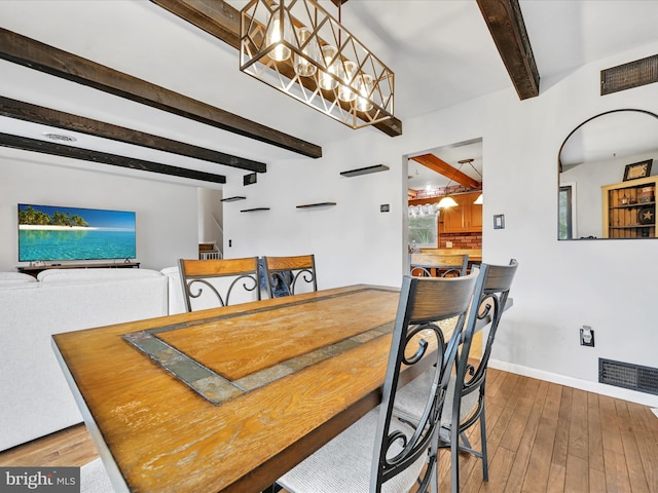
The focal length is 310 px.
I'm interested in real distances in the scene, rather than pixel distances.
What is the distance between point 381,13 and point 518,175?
66.0 inches

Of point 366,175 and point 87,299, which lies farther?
point 366,175

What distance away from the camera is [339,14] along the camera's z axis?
1711mm

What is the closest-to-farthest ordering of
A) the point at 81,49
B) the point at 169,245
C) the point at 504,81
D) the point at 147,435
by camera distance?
the point at 147,435
the point at 81,49
the point at 504,81
the point at 169,245

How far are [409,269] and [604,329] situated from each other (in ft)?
5.46

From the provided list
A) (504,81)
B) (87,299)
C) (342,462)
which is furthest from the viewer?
(504,81)

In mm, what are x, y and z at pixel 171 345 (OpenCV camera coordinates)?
(-480, 302, 930)

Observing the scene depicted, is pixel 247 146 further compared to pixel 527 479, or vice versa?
pixel 247 146

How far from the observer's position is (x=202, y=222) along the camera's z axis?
8.38 m

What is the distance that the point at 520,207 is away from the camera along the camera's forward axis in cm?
254

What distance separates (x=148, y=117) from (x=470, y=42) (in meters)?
3.05

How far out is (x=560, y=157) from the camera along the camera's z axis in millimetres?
2359

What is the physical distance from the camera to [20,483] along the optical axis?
0.88 metres

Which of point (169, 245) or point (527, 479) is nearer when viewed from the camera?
point (527, 479)

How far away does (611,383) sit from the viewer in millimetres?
2150

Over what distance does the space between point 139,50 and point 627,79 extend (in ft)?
11.1

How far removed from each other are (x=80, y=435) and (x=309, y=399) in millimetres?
1874

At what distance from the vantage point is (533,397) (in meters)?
2.13

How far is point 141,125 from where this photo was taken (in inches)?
134

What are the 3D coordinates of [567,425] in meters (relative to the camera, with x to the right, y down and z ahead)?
(1.40, 1.05, 1.79)

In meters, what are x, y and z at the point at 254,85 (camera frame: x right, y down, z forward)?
(-0.63, -1.37, 2.60)

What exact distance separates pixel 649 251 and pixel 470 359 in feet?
4.84

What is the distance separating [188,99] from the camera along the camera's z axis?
278cm
